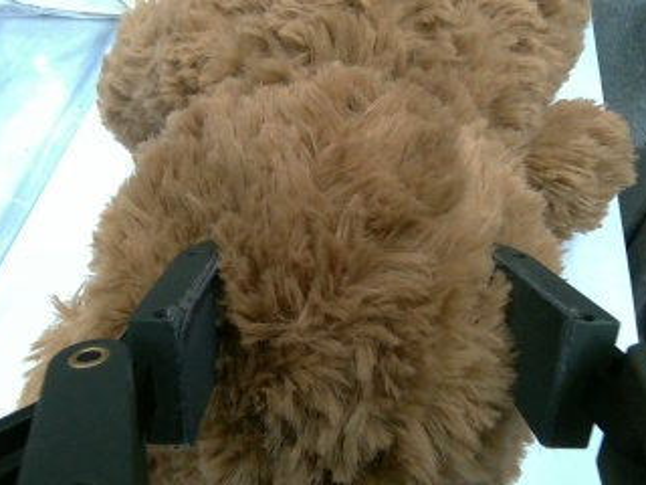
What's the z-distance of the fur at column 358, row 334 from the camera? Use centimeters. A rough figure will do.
8
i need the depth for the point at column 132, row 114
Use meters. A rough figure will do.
0.16
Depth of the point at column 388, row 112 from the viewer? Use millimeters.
91
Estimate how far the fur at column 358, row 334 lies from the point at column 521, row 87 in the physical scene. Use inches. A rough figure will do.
4
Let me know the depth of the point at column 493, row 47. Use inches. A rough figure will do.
5
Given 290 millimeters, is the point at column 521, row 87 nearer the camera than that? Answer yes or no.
yes
